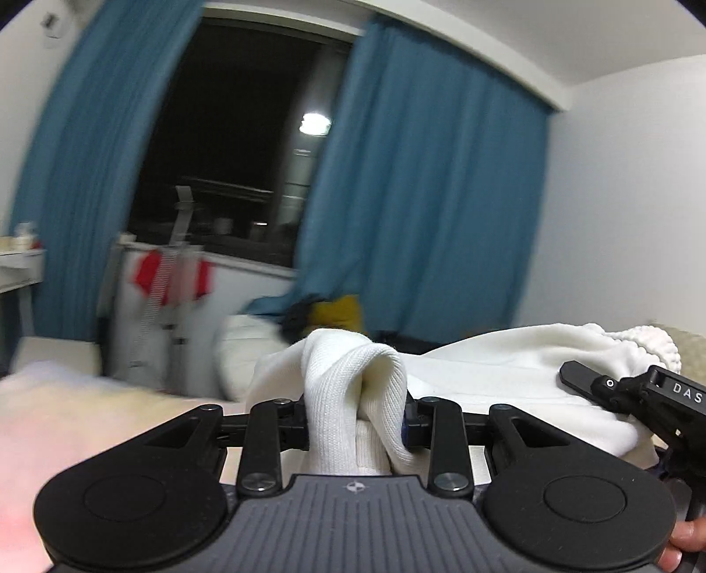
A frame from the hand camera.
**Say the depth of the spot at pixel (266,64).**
Approximately 146.7cm.

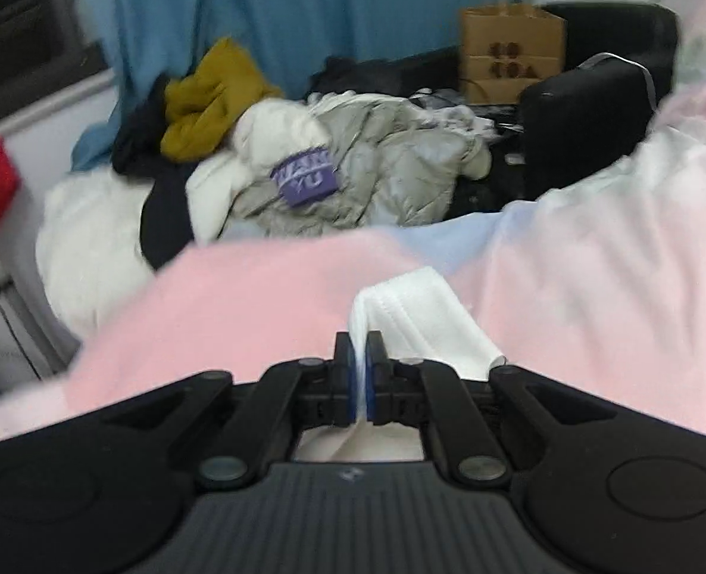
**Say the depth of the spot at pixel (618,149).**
Approximately 78.3cm.

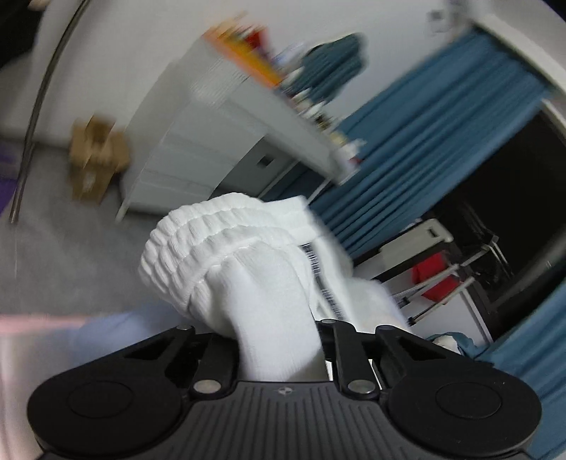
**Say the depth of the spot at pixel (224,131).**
Approximately 91.3cm.

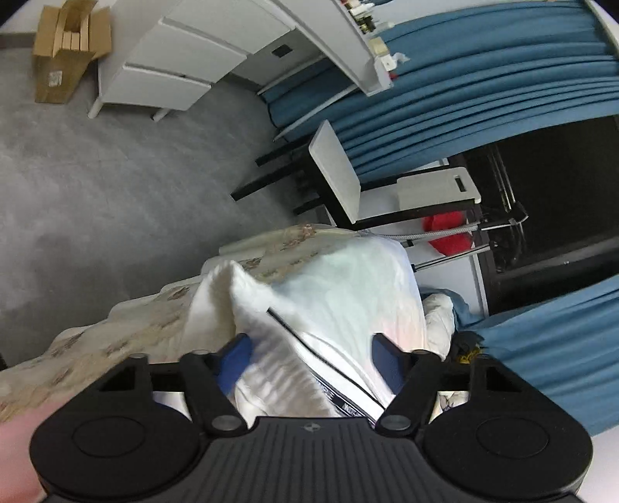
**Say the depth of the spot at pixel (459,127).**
Approximately 135.1cm.

